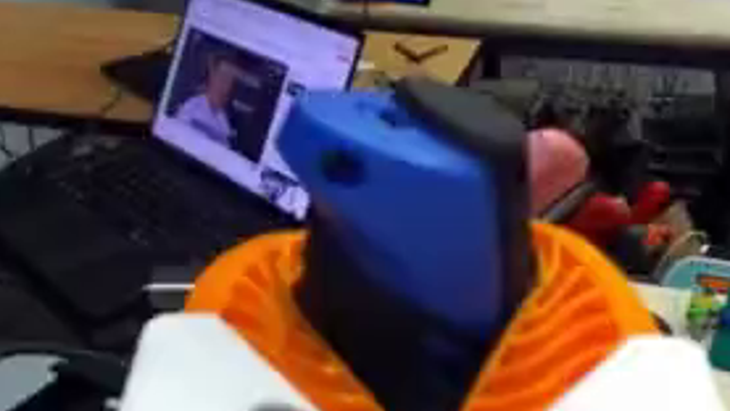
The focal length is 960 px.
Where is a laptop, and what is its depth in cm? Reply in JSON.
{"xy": [112, 209], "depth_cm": 101.9}
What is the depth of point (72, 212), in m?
1.012
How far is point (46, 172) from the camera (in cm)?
110.3
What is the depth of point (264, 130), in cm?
103.9
